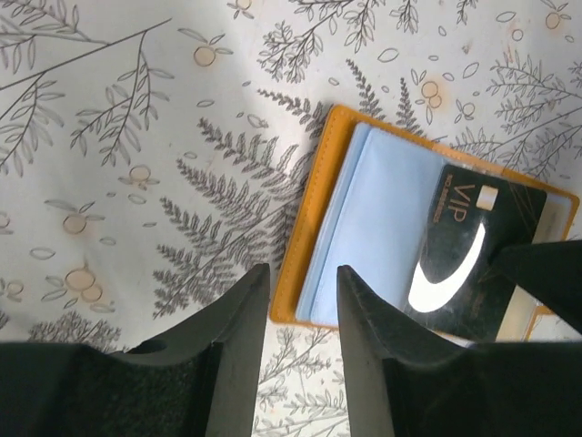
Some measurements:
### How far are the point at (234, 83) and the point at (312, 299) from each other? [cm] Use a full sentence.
The segment joining the point at (234, 83) and the point at (312, 299) has a length of 10.2 cm.

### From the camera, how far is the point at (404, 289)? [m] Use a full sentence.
The depth of the point at (404, 289) is 0.198 m.

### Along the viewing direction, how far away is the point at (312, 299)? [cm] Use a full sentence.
Along the camera's viewing axis, the point at (312, 299) is 18.1 cm out.

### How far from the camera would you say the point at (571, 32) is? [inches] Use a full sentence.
The point at (571, 32) has a depth from the camera of 7.8 in.

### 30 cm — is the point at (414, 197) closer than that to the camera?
Yes

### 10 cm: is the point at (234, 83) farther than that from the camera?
Yes

